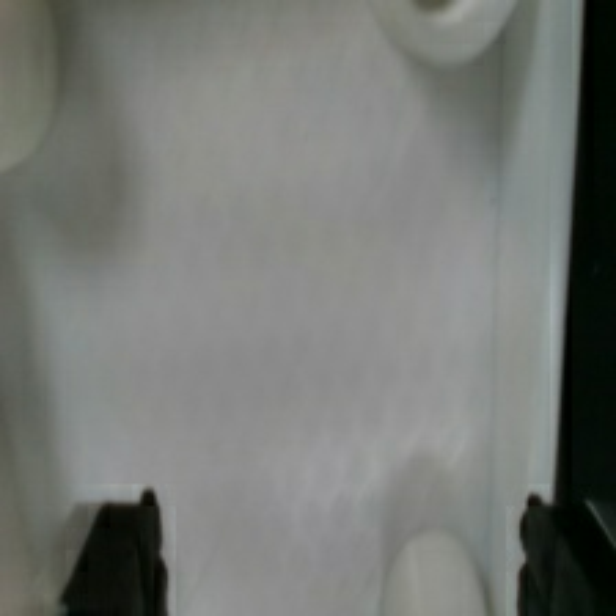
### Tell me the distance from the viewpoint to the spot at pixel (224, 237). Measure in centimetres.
Around 12.8 centimeters.

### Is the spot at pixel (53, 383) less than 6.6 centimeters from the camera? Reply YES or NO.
NO

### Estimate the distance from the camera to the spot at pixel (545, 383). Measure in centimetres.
Roughly 13.7 centimeters from the viewpoint.

